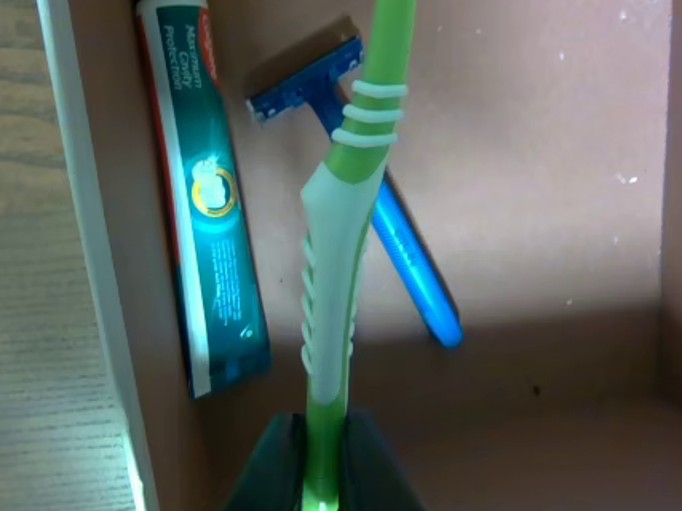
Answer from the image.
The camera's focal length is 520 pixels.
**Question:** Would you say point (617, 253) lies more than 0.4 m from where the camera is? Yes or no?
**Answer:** no

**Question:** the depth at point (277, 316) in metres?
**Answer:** I'd estimate 0.192 m.

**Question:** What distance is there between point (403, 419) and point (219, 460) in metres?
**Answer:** Estimated: 0.074 m.

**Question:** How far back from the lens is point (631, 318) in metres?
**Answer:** About 0.220 m from the camera.

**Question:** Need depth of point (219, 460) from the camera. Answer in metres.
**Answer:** I'd say 0.190 m.

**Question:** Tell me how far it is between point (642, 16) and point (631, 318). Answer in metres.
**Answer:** Approximately 0.116 m.

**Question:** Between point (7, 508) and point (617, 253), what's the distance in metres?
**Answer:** Roughly 0.258 m.

